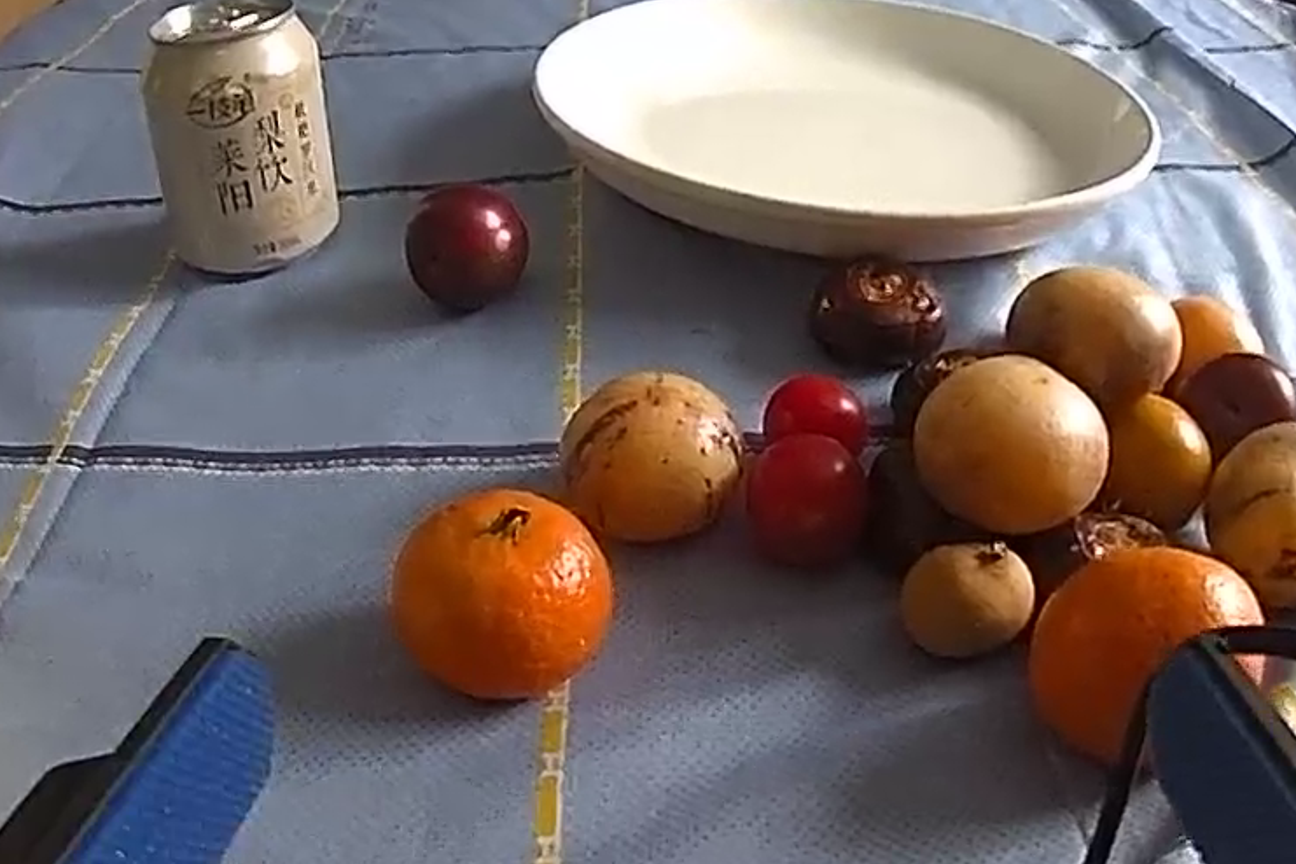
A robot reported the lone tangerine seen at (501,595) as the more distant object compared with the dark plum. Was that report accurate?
no
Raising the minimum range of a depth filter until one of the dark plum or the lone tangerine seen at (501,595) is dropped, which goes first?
the lone tangerine
